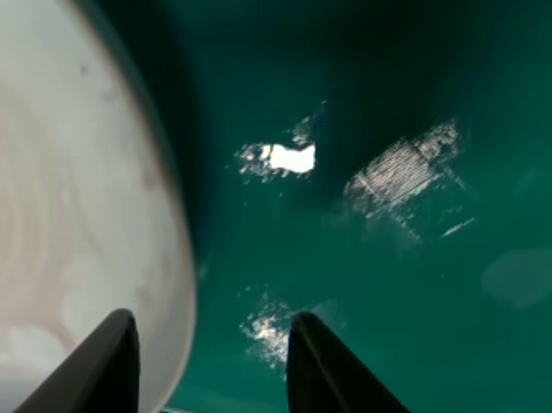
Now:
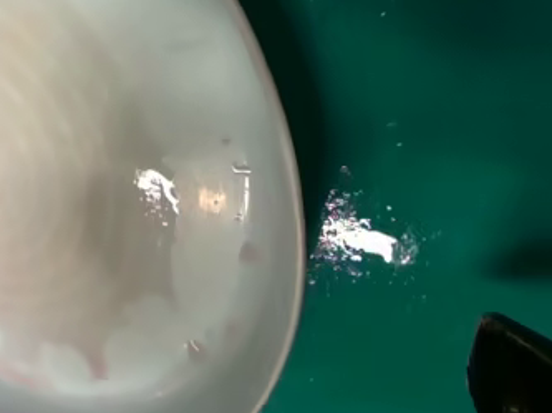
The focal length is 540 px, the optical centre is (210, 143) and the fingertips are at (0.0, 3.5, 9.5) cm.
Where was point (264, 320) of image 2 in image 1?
[181, 248]
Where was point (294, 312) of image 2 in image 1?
[187, 239]
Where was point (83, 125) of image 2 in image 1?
out of view
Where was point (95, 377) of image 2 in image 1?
[67, 347]
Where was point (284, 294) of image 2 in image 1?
[179, 219]
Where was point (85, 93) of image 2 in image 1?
out of view
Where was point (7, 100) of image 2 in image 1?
out of view
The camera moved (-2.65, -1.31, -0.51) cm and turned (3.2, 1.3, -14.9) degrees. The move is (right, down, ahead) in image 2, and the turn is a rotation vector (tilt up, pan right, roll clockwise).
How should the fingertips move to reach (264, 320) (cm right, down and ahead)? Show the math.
In image 1: (181, 248)
Lens distortion: small
Without the rotation = (181, 248) rotated by (-3.2, -1.3, 14.9) degrees = (138, 267)
Shift in x = 138 - 264 = -126 px
Pixels from centre = 138 - 210 = -72 px
Depth = (focal length × move right - pixels from centre × move ahead) / shift = (540 × (-2.65) - (-72) × (-0.51)) / (-126) = (-1431 - 36.72) / (-126) = -1467.72 / (-126) = 11.6 cm
Right of the camera = (x - centre x) × depth / focal length = (264 - 210) × 11.6 / 540 = 1.2 cm
Down from the camera = (y - centre y) × depth / focal length = (320 - 143) × 11.6 / 540 = 3.8 cm
Offset = (right, down, depth) - fingertips = (1.2, 3.8, 11.6) - (0.0, 3.5, 9.5) = (1.2, 0.3, 2.1) cm
Between the fingers? no
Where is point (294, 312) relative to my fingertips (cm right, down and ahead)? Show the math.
In image 1: (187, 239)
Lens distortion: small
Without the rotation = (187, 239) rotated by (-3.2, -1.3, 14.9) degrees = (146, 259)
Shift in x = 146 - 294 = -148 px
Pixels from centre = 146 - 210 = -64 px
Depth = (focal length × move right - pixels from centre × move ahead) / shift = (540 × (-2.65) - (-64) × (-0.51)) / (-148) = (-1431 - 32.64) / (-148) = -1463.64 / (-148) = 9.9 cm
Right of the camera = (x - centre x) × depth / focal length = (294 - 210) × 9.9 / 540 = 1.5 cm
Down from the camera = (y - centre y) × depth / focal length = (312 - 143) × 9.9 / 540 = 3.1 cm
Offset = (right, down, depth) - fingertips = (1.5, 3.1, 9.9) - (0.0, 3.5, 9.5) = (1.5, -0.4, 0.4) cm
Between the fingers? maybe
